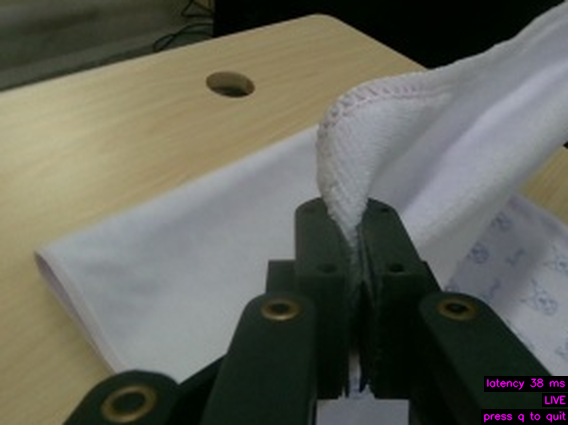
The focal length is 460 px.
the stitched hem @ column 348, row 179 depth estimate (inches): 4.3
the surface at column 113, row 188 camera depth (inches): 13.6
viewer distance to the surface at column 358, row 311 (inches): 3.6
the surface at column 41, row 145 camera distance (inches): 14.2
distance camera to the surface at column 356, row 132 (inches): 4.5
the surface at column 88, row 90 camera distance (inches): 16.6
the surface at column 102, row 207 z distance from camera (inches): 13.0
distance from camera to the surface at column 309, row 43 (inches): 22.5
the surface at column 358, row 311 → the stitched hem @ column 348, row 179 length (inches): 1.3
